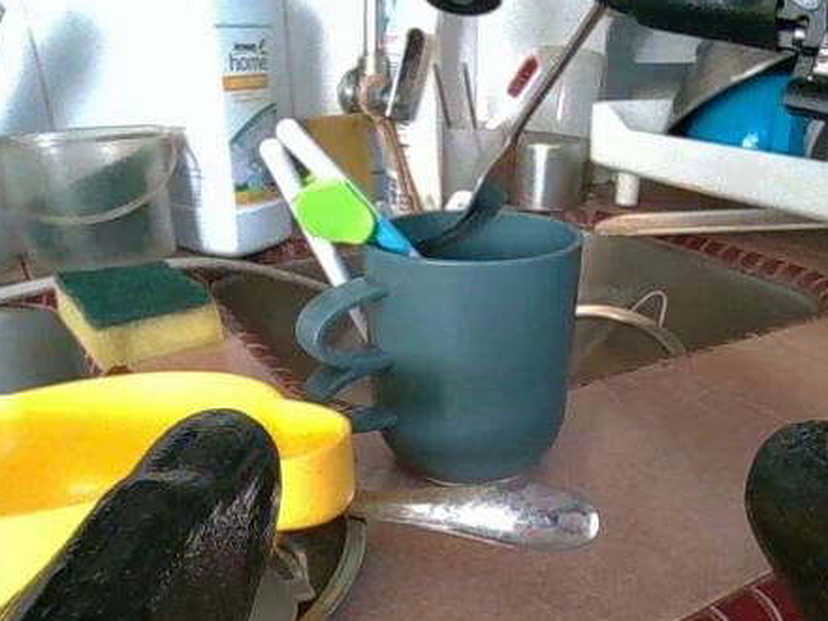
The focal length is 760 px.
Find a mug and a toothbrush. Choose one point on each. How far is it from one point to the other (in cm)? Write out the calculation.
Mug: at (471, 322), depth ≈ 25.8 cm
Toothbrush: at (275, 157), depth ≈ 25.5 cm
Gap across the image ≈ 8.6 cm
Depth gap = 25.8 - 25.5 = 0.3 cm
Straight-line distance = sqrt(gap across the image^2 + depth gap^2) = sqrt(8.6^2 + 0.3^2) = 8.6 cm
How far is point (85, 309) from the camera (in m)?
0.41
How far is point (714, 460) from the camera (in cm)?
31.8
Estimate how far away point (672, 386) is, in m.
0.38
